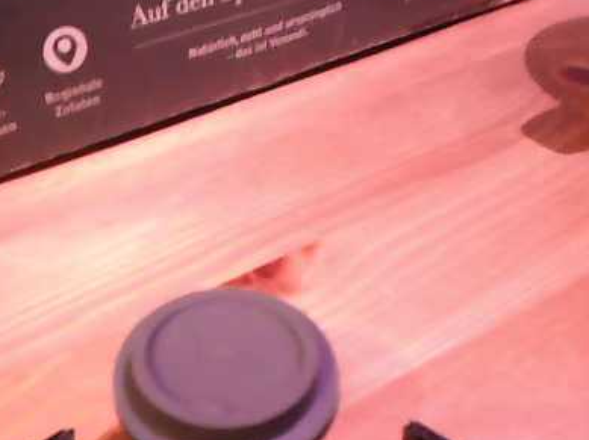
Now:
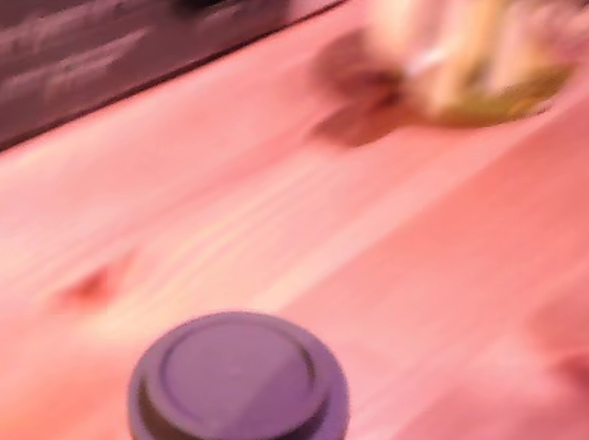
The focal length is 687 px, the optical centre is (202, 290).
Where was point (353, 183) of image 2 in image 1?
[578, 190]
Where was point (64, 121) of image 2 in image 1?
[243, 98]
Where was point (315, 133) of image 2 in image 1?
[530, 129]
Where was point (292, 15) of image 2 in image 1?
out of view
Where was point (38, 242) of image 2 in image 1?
[211, 224]
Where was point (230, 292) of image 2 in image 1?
[428, 302]
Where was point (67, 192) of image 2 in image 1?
[243, 174]
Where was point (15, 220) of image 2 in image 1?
[188, 198]
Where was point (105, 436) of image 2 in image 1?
out of view
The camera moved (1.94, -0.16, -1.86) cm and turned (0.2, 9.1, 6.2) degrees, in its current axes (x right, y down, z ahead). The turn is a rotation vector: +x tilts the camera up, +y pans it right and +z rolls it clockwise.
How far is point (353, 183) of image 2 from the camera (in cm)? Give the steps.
Match in image 1: (578, 190)
Lens distortion: small
Corrected for the turn = (578, 190) rotated by (-0.2, -9.1, -6.2) degrees = (435, 167)
Shift in x = 435 - 353 = 82 px
Pixels from centre = 435 - 202 = 233 px
Depth = (focal length · move right - pixels from centre · move ahead) / shift = (687 · 1.94 - 233 · (-1.86)) / 82 = (1332.78 - (-433.38)) / 82 = 1766.16 / 82 = 21.5 cm
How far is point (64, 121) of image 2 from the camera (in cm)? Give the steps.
Match in image 1: (243, 98)
Lens distortion: small
Corrected for the turn = (243, 98) rotated by (-0.2, -9.1, -6.2) degrees = (113, 102)
Shift in x = 113 - 64 = 49 px
Pixels from centre = 113 - 202 = -89 px
Depth = (focal length · move right - pixels from centre · move ahead) / shift = (687 · 1.94 - (-89) · (-1.86)) / 49 = (1332.78 - 165.54) / 49 = 1167.24 / 49 = 23.8 cm
